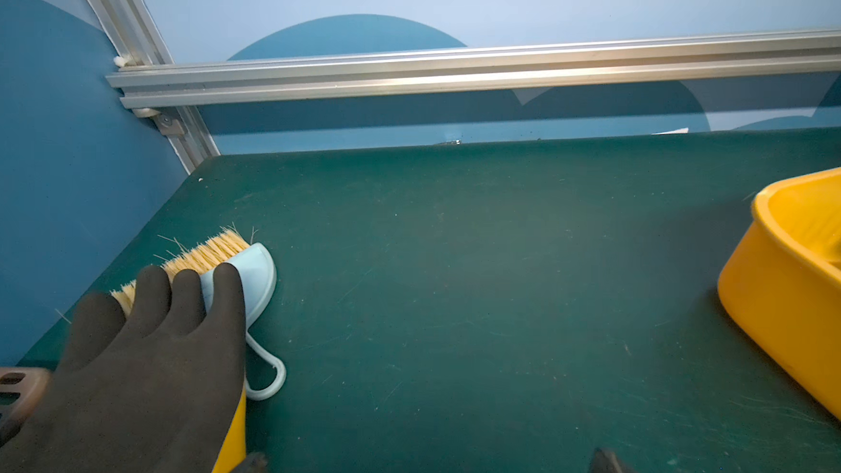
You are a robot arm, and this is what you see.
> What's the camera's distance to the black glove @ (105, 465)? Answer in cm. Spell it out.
thirteen centimetres
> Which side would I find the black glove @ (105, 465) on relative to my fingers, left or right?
left
